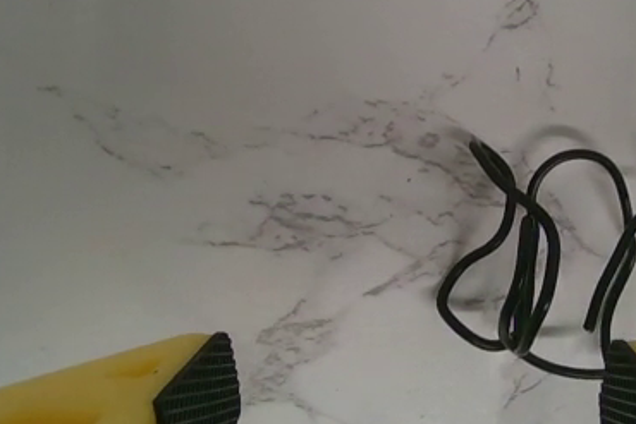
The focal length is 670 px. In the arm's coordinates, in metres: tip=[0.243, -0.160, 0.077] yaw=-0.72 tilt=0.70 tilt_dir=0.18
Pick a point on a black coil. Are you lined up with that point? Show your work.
Black coil: pixel (526, 304)
Spot straight below the gripper: (290, 296)
Gap right in the image ≈ 0.065 m
Gap up in the image ≈ -0.006 m
Image right, in the arm's axes = (cos(yaw), sin(yaw)) = (cos(-0.72), sin(-0.72)) = (0.752, -0.659)
Image up, in the arm's axes = (-sin(yaw), cos(yaw)) = (0.659, 0.752)
Move = gap right × image right + gap up × image up = 0.065 × (0.752, -0.659) + (-0.006) × (0.659, 0.752) = (0.045, -0.047) m
Goal = tip + move = (0.243, -0.160) + (0.045, -0.047) = (0.288, -0.207) m
Distance to move = √(0.045² + (-0.047)²) = 0.065 m
Lined up (within 0.02 m)? 0.065 ≥ 0.02, so no
